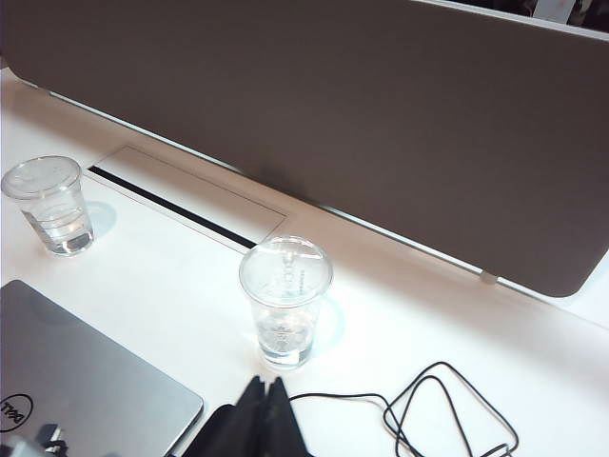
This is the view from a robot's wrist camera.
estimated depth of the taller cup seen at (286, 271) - 440 millimetres
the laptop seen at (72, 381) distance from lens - 480 millimetres
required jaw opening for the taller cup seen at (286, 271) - 79 millimetres
